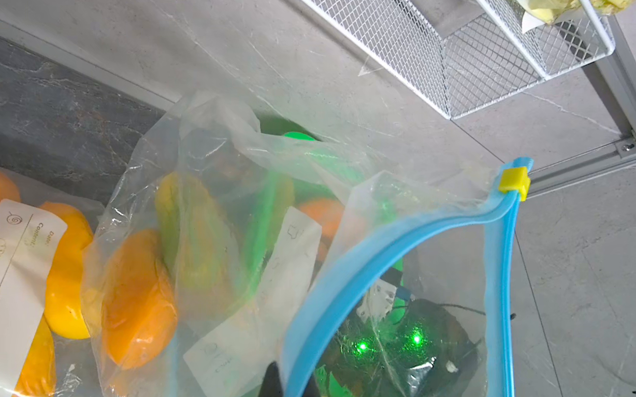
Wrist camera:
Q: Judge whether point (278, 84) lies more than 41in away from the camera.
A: No
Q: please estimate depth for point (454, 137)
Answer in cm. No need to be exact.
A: It's about 60cm away.
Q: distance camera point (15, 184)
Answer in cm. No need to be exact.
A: It's roughly 28cm from the lens.
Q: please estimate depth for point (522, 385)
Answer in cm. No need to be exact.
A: 67cm, roughly.
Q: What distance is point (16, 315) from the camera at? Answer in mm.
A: About 236mm.
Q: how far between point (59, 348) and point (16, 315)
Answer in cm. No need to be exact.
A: The distance is about 8cm.
